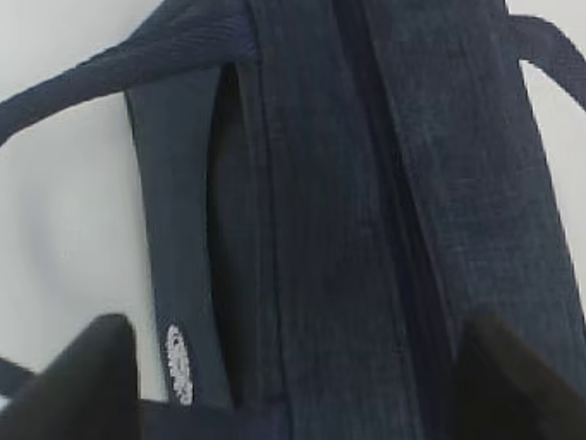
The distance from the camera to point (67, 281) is 16 in.
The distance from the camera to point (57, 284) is 16 in.
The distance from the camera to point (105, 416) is 4 in.
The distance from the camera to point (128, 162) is 16 in.
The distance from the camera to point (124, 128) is 16 in.
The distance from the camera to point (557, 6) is 19 in.
